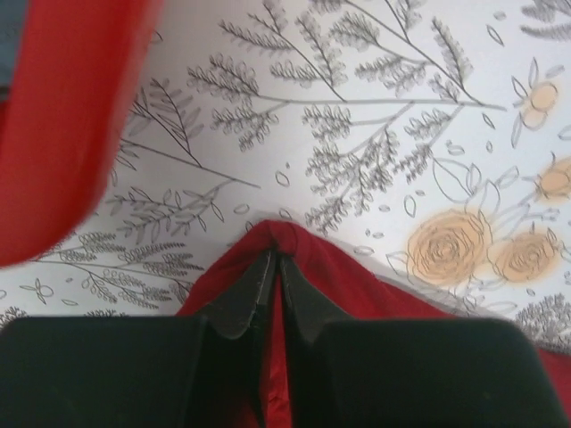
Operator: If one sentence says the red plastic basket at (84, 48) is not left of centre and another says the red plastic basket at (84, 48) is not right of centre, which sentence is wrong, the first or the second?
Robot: the first
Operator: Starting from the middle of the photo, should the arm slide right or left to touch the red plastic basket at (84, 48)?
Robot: left
